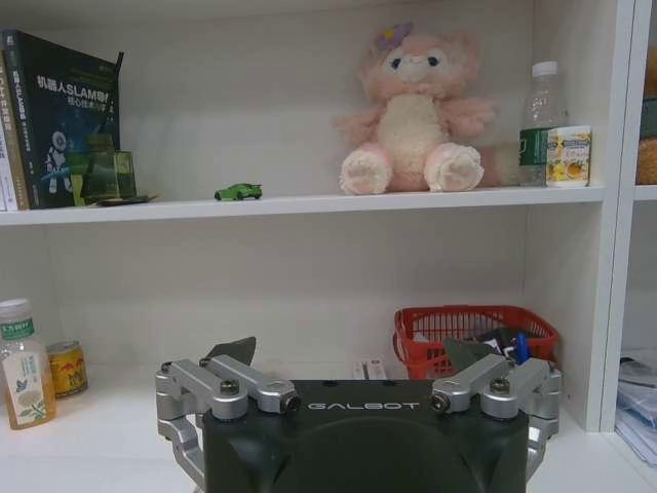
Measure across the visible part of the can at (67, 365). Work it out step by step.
Actual size ~ 9.9 cm
Edge pixels: (63, 341), (73, 394)
Apparent size = sqrt((73 - 63)**2 + (394 - 341)**2) = 54 px
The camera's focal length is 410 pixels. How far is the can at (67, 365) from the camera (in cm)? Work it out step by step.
Depth = focal length * actual size / apparent size = 410 * 9.9 / 54 = 75.2 cm
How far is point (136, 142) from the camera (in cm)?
78.3
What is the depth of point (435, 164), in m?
0.55
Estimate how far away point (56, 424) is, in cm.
64.7
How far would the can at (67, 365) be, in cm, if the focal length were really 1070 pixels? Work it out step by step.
Depth = focal length * actual size / apparent size = 1070 * 9.9 / 54 = 196.2 cm
